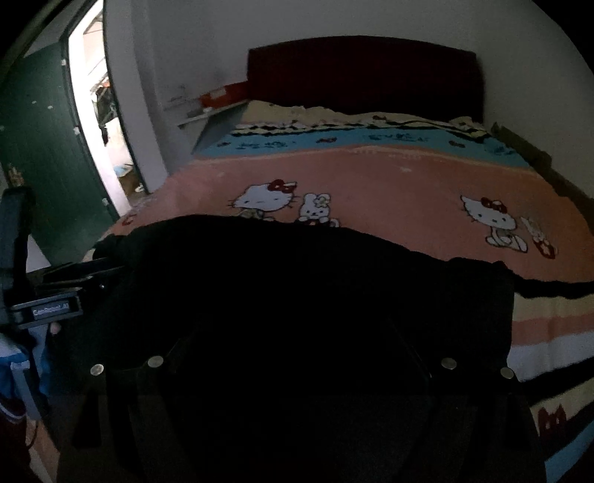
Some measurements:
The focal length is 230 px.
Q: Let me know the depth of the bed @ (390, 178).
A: The camera is 53.8 centimetres from the bed @ (390, 178).
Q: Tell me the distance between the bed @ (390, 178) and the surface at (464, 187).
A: 21.9 centimetres
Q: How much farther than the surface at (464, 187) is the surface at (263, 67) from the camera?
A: 59.4 centimetres more distance.
